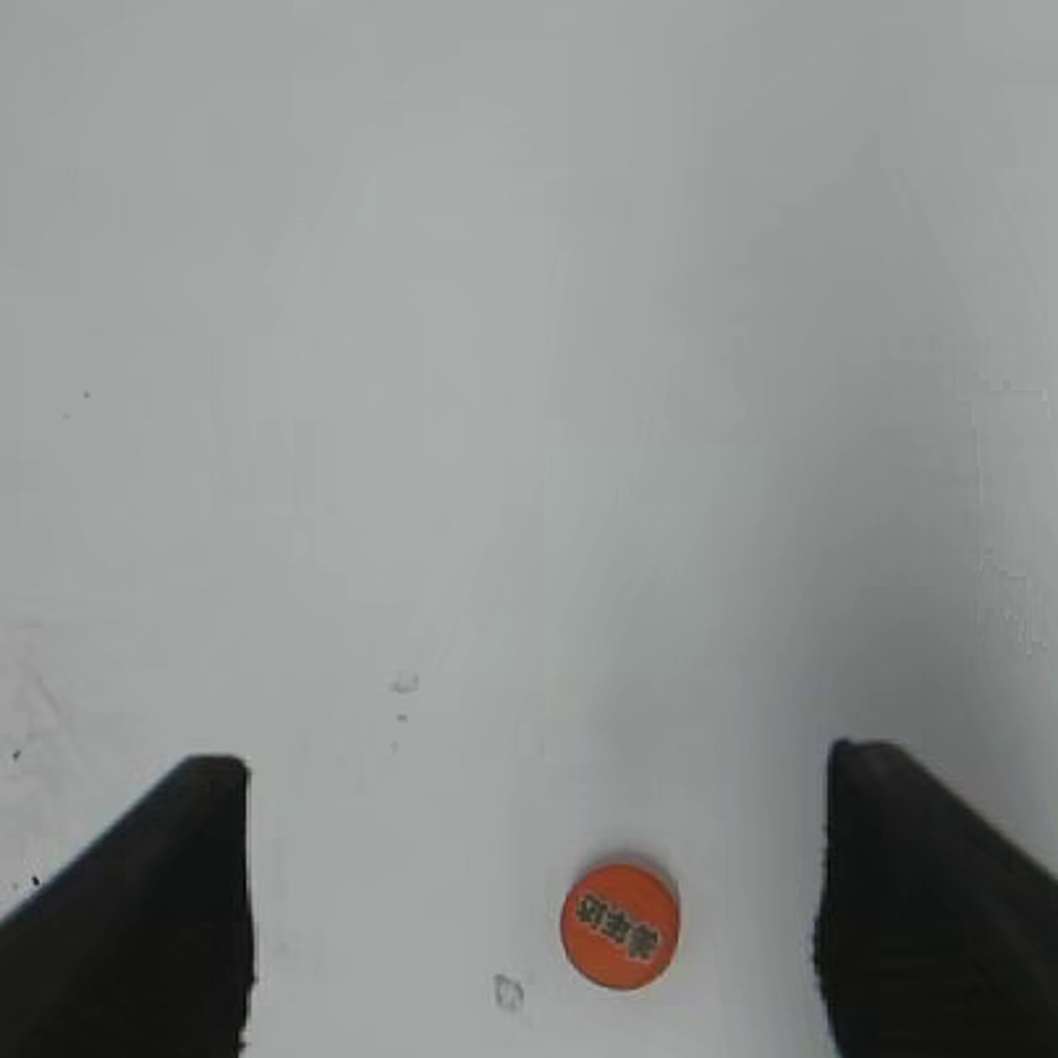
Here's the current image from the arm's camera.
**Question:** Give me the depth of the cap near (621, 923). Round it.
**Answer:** 30 cm, roughly.

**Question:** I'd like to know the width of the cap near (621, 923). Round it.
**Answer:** Just about 3 cm.

